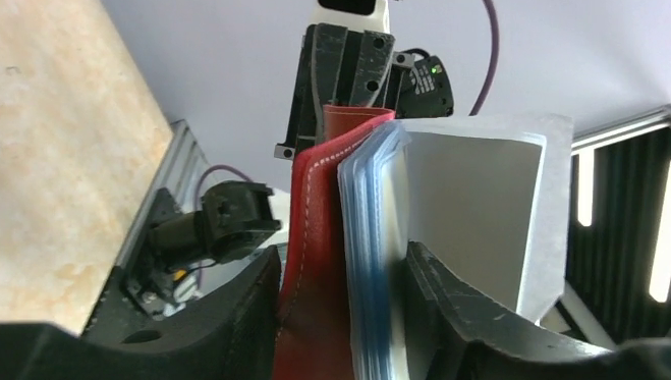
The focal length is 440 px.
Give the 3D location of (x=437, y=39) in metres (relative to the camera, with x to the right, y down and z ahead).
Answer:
(0.175, -0.258, 0.750)

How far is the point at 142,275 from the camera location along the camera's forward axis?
49.7cm

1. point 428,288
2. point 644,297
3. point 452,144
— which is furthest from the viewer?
point 644,297

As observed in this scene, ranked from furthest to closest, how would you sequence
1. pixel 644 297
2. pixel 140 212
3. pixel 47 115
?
pixel 644 297
pixel 140 212
pixel 47 115

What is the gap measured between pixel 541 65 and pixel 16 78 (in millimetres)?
792

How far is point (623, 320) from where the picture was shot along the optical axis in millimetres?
3804

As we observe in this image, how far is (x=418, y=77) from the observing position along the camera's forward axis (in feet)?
1.238

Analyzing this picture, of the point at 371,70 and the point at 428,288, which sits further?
the point at 371,70

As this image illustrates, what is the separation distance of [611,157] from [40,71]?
3.741 metres

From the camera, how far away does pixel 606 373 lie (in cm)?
3.7

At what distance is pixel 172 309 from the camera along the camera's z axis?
1.764 feet

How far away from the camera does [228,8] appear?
0.703 m

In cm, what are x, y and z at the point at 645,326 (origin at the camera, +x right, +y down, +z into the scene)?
(254.5, 112.1, 350.2)

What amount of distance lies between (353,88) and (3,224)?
0.950 feet

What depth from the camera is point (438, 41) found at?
0.752 meters

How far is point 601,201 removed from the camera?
3.614m

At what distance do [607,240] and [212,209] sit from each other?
4.054 metres

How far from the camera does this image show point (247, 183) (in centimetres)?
53.3

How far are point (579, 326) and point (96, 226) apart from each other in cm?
476.9

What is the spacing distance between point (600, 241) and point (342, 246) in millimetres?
4419

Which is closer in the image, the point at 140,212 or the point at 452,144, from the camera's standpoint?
the point at 452,144

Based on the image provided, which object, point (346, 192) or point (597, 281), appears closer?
point (346, 192)

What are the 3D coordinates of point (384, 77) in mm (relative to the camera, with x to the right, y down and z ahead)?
(32, -74, 290)
